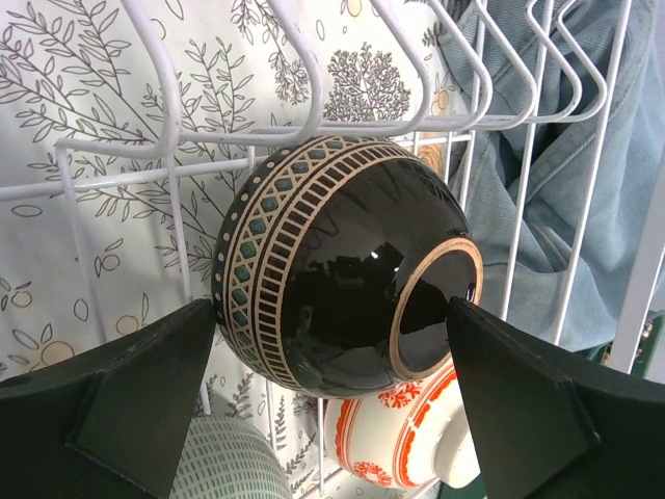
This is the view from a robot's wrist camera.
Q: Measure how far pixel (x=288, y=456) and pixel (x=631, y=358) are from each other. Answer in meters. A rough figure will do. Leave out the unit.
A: 0.19
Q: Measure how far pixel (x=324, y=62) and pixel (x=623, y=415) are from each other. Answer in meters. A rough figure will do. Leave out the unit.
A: 0.17
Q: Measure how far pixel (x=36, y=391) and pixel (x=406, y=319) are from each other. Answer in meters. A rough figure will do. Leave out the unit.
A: 0.09
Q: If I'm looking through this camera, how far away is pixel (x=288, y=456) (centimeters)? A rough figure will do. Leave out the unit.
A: 24
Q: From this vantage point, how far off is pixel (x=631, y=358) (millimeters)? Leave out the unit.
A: 208
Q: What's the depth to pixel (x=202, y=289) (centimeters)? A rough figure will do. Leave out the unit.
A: 17
